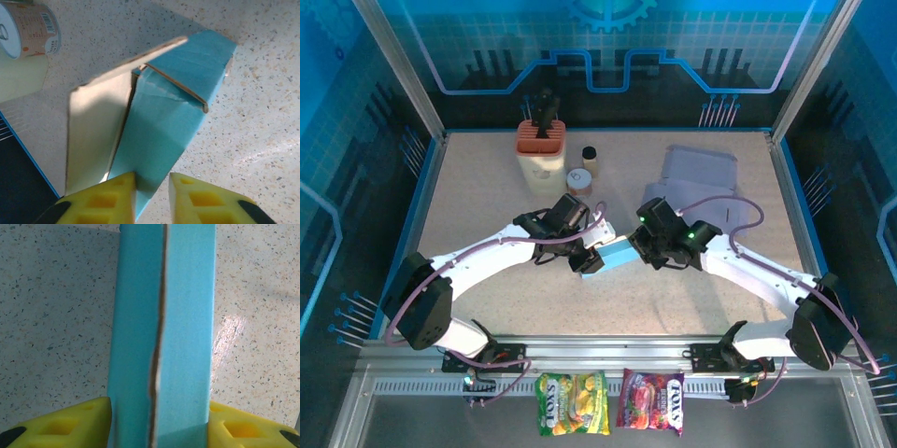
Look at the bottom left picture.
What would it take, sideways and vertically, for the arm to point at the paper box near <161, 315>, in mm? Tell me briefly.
Translate 3 mm right and 48 mm up.
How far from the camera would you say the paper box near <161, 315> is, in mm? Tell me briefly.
67 mm from the camera.
